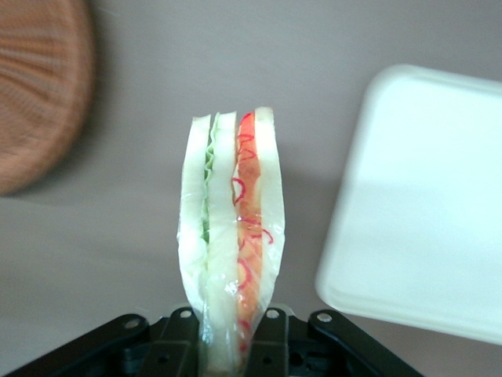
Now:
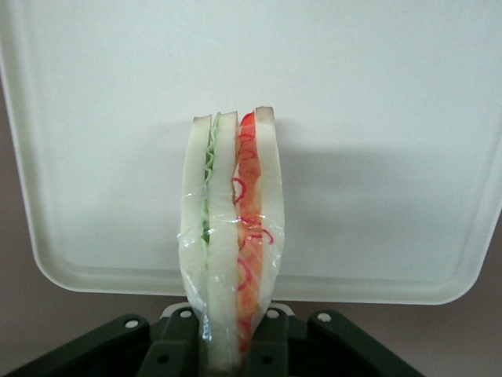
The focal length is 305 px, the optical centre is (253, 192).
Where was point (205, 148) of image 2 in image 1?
moved
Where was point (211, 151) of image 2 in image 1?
moved
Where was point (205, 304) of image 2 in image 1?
moved
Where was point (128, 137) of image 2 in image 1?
[419, 210]
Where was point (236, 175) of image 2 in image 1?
moved
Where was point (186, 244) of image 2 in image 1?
moved
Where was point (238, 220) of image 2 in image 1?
moved
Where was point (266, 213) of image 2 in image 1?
moved
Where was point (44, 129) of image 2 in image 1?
[362, 197]
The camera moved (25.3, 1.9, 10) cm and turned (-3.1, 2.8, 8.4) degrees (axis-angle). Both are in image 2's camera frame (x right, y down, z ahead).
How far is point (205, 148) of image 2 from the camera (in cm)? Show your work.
Match in image 1: it moved, so can't triangulate
Depth by eye ~ 15.9 cm
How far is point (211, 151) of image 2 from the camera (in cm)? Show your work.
Match in image 1: it moved, so can't triangulate
Depth by eye ~ 15.7 cm
